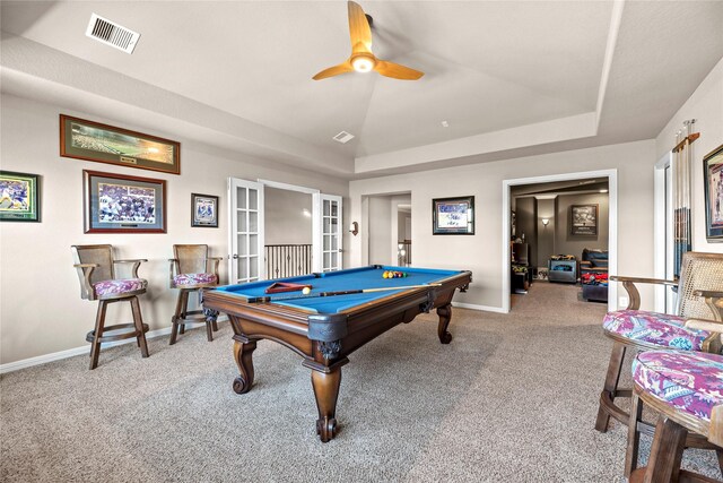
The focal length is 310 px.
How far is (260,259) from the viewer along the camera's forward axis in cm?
472

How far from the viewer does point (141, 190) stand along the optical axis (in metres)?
3.50

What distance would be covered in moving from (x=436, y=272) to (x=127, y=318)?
352 cm

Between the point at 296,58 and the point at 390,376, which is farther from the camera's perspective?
the point at 296,58

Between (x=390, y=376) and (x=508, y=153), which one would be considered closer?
(x=390, y=376)

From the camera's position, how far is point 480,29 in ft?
8.52

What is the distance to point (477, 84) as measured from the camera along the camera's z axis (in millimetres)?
3402

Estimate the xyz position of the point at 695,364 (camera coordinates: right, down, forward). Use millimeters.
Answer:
(1142, 421, 1050)

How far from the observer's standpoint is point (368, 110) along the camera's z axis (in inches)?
163

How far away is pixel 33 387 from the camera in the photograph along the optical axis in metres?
2.35

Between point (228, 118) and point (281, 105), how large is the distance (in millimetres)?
653

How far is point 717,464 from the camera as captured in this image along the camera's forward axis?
1.56 metres

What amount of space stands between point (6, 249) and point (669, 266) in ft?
22.0

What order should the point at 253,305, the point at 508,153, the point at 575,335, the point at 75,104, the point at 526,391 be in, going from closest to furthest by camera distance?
the point at 253,305
the point at 526,391
the point at 75,104
the point at 575,335
the point at 508,153

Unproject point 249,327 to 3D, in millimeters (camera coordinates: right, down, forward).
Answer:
(-761, 581, 2076)

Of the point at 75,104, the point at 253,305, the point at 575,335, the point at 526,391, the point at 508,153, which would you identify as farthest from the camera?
the point at 508,153

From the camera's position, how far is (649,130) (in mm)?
3523

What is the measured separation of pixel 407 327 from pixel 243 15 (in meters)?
3.61

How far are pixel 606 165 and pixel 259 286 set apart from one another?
462 cm

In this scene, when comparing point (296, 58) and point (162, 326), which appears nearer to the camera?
point (296, 58)

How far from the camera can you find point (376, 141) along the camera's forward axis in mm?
4965

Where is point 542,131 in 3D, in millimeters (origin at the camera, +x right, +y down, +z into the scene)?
(2348, -1419, 3973)

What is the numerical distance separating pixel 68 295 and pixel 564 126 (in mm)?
5803
